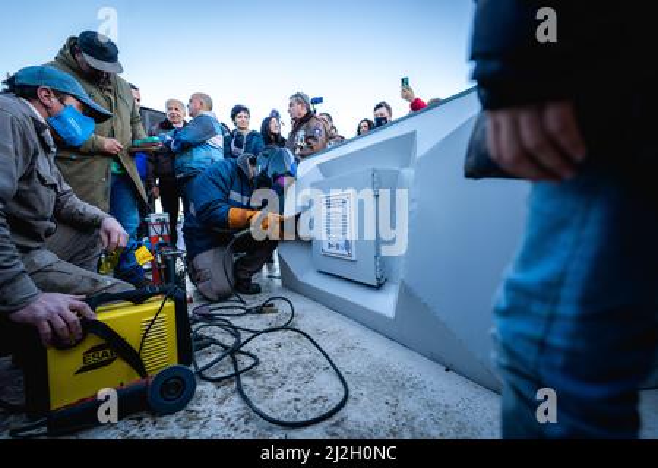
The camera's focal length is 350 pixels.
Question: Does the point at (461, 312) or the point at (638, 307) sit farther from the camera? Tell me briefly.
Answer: The point at (461, 312), by depth.

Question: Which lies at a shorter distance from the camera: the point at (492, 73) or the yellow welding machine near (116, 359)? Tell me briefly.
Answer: The closer one is the point at (492, 73).

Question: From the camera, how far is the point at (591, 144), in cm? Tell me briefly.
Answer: I'd say 50.6 centimetres.

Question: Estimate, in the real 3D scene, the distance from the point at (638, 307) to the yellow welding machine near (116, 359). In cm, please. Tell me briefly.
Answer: Straight line: 110.2 centimetres.

